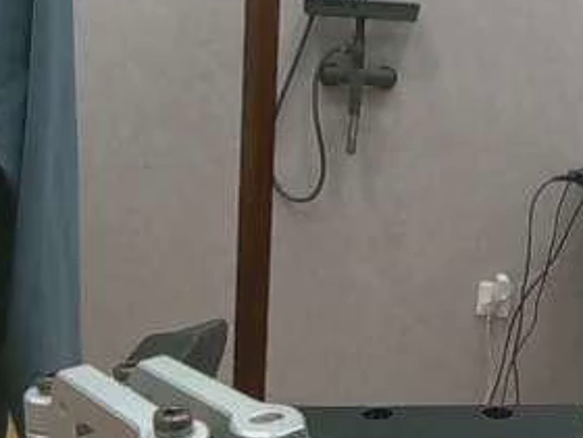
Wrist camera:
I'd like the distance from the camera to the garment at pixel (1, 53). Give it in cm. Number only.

72.8

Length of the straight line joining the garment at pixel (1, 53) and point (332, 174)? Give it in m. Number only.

1.422

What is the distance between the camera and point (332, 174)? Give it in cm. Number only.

210.4

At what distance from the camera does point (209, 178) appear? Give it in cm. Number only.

214.3

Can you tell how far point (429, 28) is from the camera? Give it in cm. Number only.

200.0

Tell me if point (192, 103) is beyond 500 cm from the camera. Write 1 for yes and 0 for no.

0

